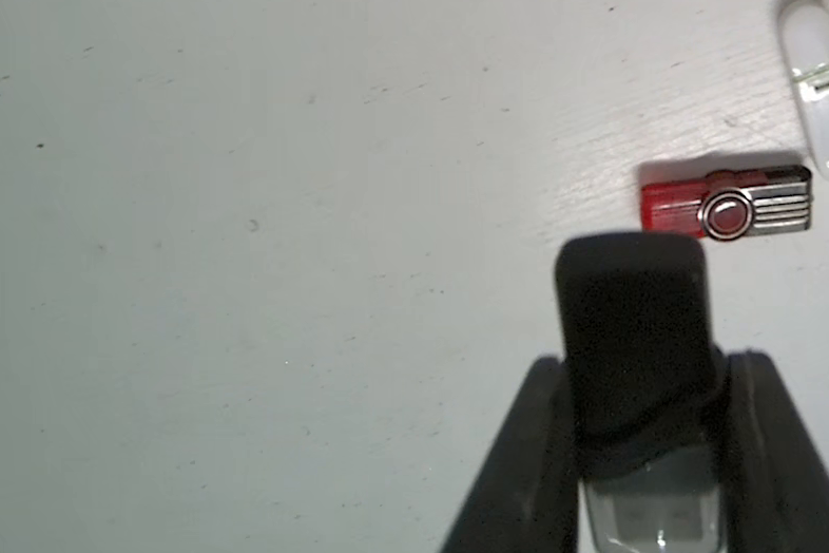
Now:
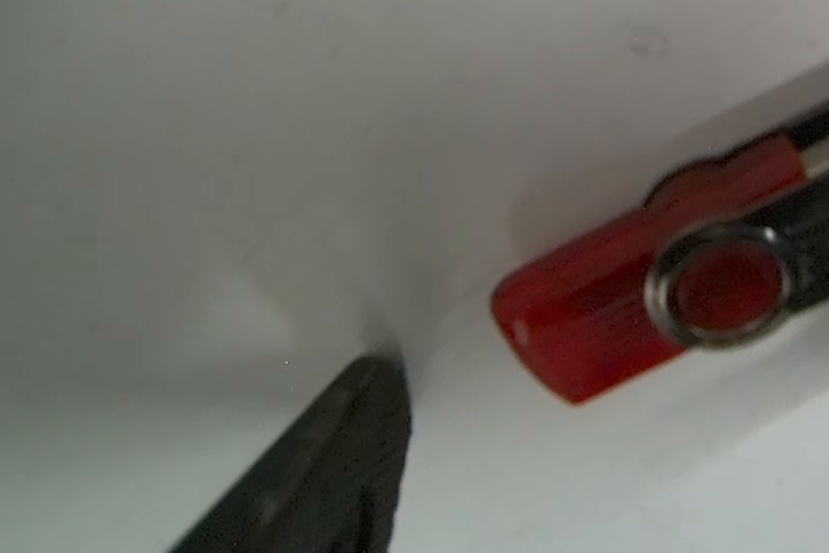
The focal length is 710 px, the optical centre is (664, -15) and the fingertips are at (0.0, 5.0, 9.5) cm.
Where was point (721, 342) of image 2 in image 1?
[718, 237]
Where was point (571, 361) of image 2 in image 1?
[659, 221]
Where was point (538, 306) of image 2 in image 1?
[655, 195]
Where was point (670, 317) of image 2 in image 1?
[705, 219]
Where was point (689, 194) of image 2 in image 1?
[723, 178]
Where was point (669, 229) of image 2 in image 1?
[712, 185]
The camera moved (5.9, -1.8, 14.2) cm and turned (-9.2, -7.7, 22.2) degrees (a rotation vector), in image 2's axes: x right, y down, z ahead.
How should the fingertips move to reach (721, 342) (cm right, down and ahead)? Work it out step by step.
Match in image 1: (718, 237)
Lens distortion: small
Without the rotation = (718, 237) rotated by (9.2, 7.7, -22.2) degrees = (879, 66)
Shift in y = 66 − 342 = -276 px
Pixels from centre = 66 − (-15) = 81 px
Depth = (focal length × move down − pixels from centre × move ahead) / shift = (710 × (-1.8) − 81 × 14.2) / (-276) = (-1278 − 1150.2) / (-276) = -2428.2 / (-276) = 8.8 cm
Right of the camera ≈ 0.7 cm
Down from the camera ≈ 4.1 cm
Offset = (right, down, depth) − fingertips = (0.7, 4.1, 8.8) − (0.0, 5.0, 9.5) = (0.7, -0.9, -0.7) cm
If I closed now, would that point be between the fingertips? maybe
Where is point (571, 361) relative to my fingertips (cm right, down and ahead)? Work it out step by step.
Match in image 1: (659, 221)
Lens distortion: small
Without the rotation = (659, 221) rotated by (9.2, 7.7, -22.2) degrees = (818, 72)
Shift in y = 72 − 361 = -289 px
Pixels from centre = 72 − (-15) = 87 px
Depth = (focal length × move down − pixels from centre × move ahead) / shift = (710 × (-1.8) − 87 × 14.2) / (-289) = (-1278 − 1235.4) / (-289) = -2513.4 / (-289) = 8.7 cm
Right of the camera ≈ -1.1 cm
Down from the camera ≈ 4.3 cm
Offset = (right, down, depth) − fingertips = (-1.1, 4.3, 8.7) − (0.0, 5.0, 9.5) = (-1.1, -0.7, -0.8) cm
If I closed now, would that point be between the fingertips? maybe
